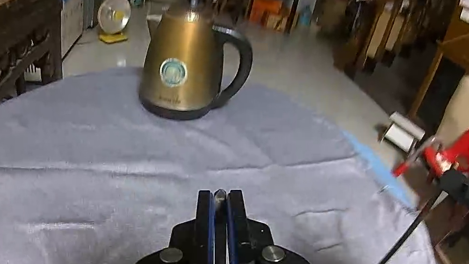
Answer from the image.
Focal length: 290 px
Prompt: What distance is there between the brass-coloured kettle @ (183, 70) and the grey cloth @ (74, 178) (centimetres)? Leave out the unit.
Response: 26.6

Prompt: What's the actual width across the brass-coloured kettle (centimetres)? Leave out the unit.
Response: 20.4

Prompt: Is the grey cloth nearer to the camera than the brass-coloured kettle, or the other way round?
Response: grey cloth

